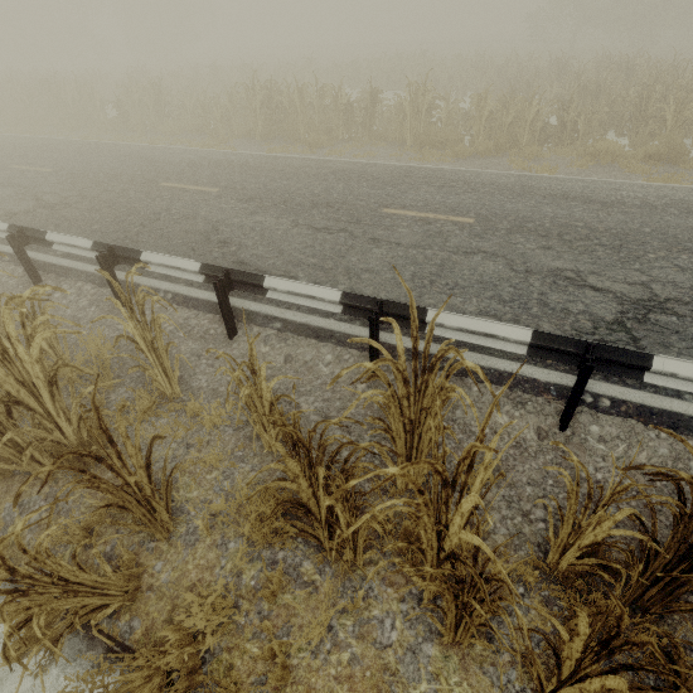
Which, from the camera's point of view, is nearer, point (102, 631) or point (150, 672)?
point (150, 672)

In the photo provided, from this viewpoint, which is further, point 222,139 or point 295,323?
point 222,139

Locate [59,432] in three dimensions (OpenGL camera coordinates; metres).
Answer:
(-2.63, -0.78, -3.76)

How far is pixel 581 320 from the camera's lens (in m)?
4.97

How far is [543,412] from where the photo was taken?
415 cm

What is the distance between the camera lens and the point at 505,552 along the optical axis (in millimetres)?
3100

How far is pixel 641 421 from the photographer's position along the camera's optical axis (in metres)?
3.97

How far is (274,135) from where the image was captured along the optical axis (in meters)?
14.9

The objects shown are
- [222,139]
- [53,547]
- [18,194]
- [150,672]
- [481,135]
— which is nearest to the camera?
[150,672]

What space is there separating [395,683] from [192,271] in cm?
469

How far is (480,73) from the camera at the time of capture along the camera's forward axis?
1935 centimetres

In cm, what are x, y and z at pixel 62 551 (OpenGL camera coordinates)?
(-235, -168, -344)

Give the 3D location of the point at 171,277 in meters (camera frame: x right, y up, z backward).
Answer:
(-2.78, 1.11, -6.42)

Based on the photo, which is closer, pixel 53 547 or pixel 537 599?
pixel 537 599

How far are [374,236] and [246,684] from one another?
20.0ft

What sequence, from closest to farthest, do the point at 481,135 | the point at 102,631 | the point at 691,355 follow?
the point at 102,631
the point at 691,355
the point at 481,135

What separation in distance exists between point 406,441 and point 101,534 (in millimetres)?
2682

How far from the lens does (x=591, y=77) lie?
1601 cm

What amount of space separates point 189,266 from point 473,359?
375 centimetres

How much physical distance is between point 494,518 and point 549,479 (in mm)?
736

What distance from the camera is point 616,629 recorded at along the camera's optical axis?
1653 mm

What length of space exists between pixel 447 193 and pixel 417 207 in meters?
1.07
